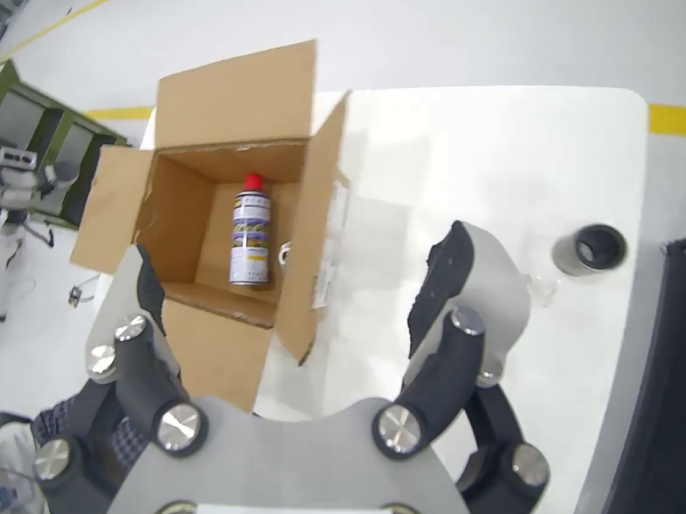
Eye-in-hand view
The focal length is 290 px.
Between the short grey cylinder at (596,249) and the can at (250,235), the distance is 18 in.
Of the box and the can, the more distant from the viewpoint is the can.
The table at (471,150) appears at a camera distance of 17 in.
